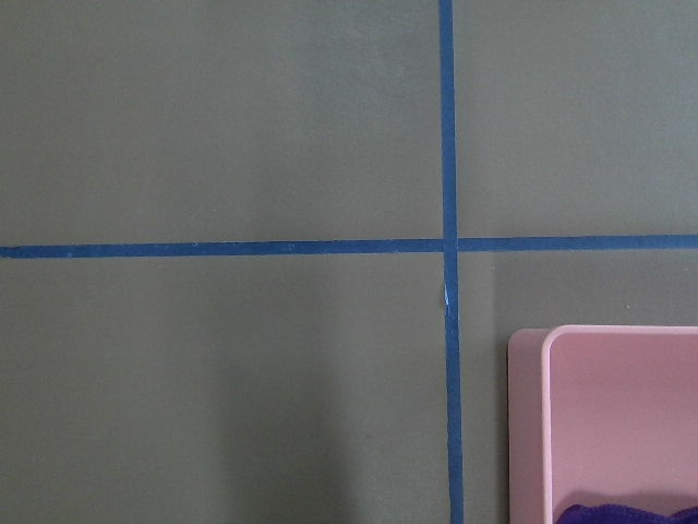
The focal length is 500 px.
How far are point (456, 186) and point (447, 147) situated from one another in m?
0.03

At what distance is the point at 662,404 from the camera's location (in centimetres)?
36.1

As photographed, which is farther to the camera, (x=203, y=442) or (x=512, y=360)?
(x=203, y=442)

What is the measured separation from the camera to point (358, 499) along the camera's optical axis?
1.207 ft

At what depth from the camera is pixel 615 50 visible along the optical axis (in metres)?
0.38

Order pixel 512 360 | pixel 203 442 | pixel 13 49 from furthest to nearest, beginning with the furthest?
pixel 13 49 → pixel 203 442 → pixel 512 360

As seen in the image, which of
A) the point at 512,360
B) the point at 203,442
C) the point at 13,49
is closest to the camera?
the point at 512,360

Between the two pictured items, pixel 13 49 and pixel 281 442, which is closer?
pixel 281 442

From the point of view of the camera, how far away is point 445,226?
377 mm

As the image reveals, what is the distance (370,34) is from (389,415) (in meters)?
0.29

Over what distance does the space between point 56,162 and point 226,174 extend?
13.5cm

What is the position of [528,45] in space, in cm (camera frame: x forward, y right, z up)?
(38.3, 13.5, 16.3)

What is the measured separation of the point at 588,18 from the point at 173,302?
38.2 centimetres

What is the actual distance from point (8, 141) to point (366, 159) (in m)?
0.28

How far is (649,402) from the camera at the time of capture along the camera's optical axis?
0.36 meters

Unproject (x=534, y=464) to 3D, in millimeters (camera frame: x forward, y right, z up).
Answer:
(286, 105, -116)

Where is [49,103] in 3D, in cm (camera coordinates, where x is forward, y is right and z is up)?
(39.7, -23.7, 12.4)

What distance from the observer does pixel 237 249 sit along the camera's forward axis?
383 mm

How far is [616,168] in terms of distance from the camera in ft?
1.23

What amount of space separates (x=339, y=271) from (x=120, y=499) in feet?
0.77

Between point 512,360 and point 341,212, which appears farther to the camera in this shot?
point 341,212

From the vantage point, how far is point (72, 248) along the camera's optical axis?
1.277 feet

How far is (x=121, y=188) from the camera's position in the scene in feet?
1.28
